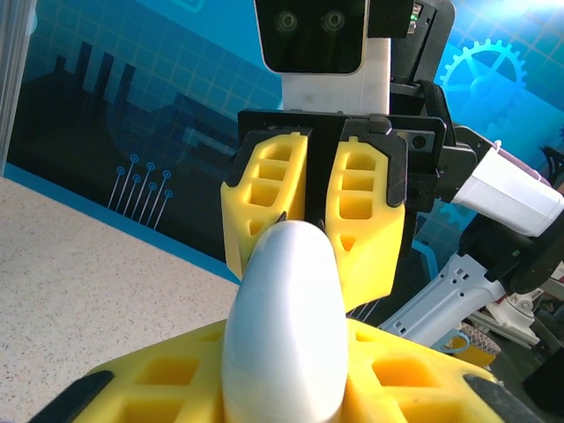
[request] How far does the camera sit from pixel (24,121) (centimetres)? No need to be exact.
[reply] 70 cm.
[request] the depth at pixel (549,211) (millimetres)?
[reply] It's about 363 mm away.
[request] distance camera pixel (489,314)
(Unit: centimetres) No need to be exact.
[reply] The camera is 122 cm from pixel (489,314).
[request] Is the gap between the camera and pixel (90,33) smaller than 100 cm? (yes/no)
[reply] yes
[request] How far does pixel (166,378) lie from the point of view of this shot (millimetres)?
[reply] 67 mm from the camera.
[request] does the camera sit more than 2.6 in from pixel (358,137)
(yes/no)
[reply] yes
